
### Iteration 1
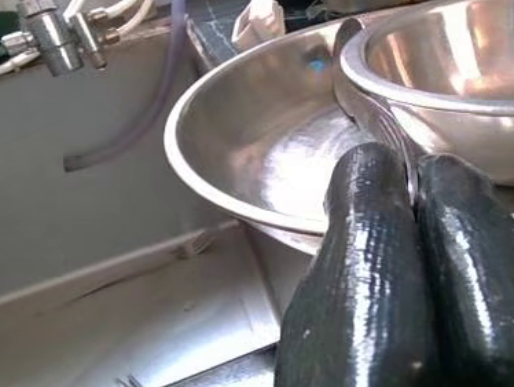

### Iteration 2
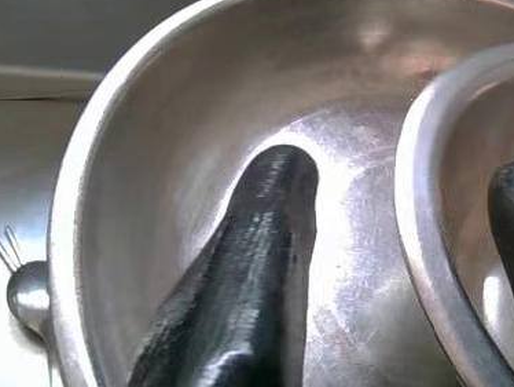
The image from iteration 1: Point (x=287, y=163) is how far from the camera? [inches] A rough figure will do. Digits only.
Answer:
9
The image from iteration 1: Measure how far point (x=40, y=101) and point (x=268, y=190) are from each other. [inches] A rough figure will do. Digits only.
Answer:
15
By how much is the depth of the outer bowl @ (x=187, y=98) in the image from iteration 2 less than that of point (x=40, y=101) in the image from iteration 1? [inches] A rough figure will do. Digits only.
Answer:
15
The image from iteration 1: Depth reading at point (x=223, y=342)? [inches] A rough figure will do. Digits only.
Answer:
20
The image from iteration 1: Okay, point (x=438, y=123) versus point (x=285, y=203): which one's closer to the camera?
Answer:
point (x=438, y=123)
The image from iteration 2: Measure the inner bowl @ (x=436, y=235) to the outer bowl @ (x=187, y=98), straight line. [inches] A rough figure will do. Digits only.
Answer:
3
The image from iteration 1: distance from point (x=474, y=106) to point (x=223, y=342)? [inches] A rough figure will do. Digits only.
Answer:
16
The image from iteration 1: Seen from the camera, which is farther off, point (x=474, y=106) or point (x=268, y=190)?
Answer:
point (x=268, y=190)
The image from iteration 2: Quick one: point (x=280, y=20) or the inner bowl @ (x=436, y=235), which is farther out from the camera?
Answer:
point (x=280, y=20)
